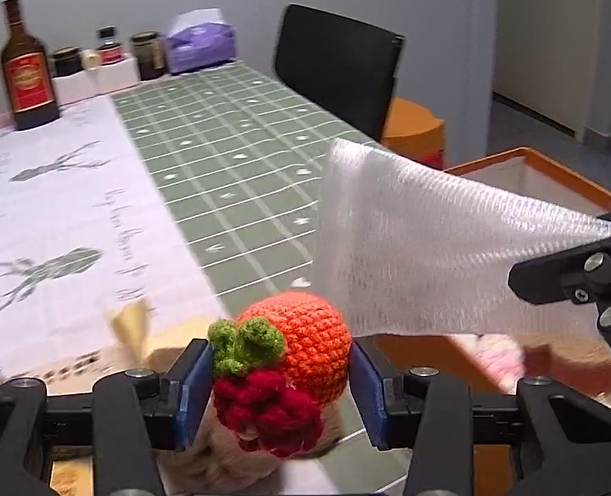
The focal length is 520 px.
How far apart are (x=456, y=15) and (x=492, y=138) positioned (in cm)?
105.3

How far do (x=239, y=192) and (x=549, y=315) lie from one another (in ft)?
1.613

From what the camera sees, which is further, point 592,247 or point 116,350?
point 116,350

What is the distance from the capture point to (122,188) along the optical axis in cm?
65.1

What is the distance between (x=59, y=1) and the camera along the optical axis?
92.6 cm

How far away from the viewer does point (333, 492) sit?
0.306 meters

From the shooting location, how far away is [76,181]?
2.225ft

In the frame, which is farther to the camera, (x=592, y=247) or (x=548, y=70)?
(x=548, y=70)

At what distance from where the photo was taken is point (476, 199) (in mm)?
183

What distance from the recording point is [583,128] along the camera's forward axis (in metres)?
2.313

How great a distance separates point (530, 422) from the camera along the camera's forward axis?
8.1 centimetres

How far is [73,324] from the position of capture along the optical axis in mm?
444

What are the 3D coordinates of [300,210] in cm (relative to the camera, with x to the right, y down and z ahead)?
(-0.5, -4.1, 57.9)

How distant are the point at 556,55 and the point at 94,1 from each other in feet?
7.403

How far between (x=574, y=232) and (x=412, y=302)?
7.5cm

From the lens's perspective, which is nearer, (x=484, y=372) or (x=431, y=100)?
(x=484, y=372)

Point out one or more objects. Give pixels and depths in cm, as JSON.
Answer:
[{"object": "tissue box", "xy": [200, 43], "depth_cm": 104.1}, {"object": "wooden radio", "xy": [89, 364], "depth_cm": 30.5}, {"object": "orange box", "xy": [564, 180], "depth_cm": 40.1}, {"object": "cloth", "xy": [417, 249], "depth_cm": 20.2}, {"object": "bottle", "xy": [26, 75], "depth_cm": 82.8}]

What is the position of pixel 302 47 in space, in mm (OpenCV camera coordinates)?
(-4, -391, 964)
